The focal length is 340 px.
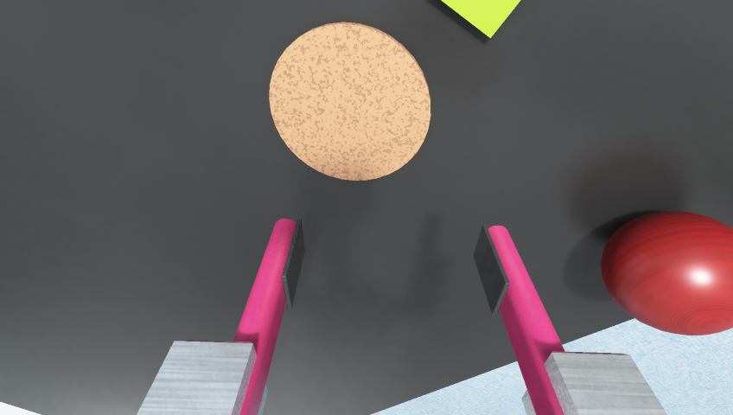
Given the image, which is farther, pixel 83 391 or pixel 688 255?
pixel 83 391

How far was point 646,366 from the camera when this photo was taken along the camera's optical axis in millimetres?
1691

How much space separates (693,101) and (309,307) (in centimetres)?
30.3

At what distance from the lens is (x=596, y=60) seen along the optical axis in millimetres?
157

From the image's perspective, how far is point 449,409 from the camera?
2.347 meters

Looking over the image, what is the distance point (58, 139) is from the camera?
232 millimetres

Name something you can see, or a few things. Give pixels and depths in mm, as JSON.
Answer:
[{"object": "coaster", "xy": [350, 101], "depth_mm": 182}, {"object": "ball", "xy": [672, 272], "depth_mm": 164}]

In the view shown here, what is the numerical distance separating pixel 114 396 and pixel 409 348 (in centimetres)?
56.3

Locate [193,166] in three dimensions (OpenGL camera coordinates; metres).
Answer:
(-0.118, 0.028, -0.231)

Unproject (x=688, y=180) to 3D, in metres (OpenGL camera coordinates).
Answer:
(0.179, 0.015, -0.189)

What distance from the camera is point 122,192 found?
25.7 centimetres

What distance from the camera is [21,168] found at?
0.838 ft

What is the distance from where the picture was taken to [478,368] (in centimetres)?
35.4

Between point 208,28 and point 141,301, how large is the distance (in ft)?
1.021

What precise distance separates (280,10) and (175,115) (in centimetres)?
9.6

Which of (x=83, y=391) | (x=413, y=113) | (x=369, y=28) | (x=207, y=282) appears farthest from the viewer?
(x=83, y=391)

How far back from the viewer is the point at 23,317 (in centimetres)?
42.8

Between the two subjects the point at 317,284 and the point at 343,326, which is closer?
the point at 317,284
